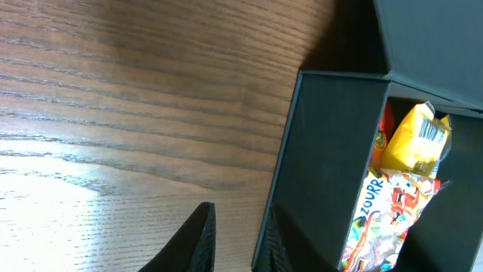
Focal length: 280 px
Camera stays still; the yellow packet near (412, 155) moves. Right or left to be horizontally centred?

left

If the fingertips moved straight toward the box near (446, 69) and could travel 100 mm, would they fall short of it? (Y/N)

Y

